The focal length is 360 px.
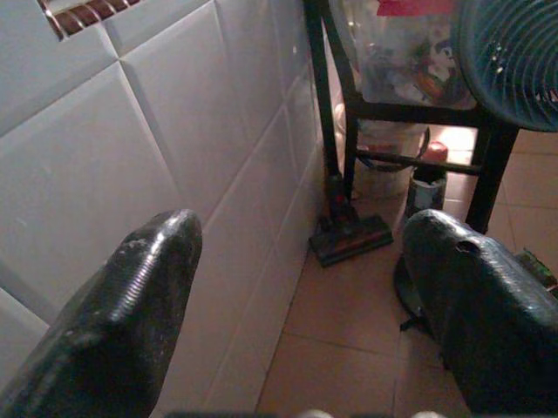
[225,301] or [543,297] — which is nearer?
[543,297]

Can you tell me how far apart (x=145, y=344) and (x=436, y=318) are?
0.064m

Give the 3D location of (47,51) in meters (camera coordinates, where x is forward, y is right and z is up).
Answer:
(0.256, -0.166, 0.113)

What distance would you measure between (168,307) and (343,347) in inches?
31.94

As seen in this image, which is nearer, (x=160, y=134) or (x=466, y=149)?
(x=160, y=134)

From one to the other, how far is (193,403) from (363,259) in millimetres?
578

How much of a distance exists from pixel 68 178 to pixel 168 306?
0.844 feet

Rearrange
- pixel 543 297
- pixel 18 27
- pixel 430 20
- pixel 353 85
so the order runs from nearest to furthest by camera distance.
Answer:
pixel 543 297
pixel 18 27
pixel 430 20
pixel 353 85

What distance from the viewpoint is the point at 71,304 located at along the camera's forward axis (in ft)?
0.203

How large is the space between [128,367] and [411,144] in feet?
3.221

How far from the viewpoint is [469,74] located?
1.314 ft

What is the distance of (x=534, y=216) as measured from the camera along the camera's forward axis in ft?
3.163

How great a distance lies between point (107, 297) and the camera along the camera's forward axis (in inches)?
2.40

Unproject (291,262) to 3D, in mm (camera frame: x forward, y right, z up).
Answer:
(859, 30, -129)

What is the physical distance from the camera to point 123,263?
69 mm

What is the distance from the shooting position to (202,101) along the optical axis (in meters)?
0.438

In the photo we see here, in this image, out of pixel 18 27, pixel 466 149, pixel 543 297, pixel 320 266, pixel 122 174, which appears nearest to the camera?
pixel 543 297

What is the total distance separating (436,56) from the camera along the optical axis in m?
0.657

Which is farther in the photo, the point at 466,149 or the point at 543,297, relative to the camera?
the point at 466,149

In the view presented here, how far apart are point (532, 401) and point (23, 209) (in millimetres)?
302

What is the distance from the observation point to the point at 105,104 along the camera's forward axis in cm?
30.7

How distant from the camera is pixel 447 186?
1083mm

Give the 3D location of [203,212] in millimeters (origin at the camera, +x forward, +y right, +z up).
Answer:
(471, -99, -4)
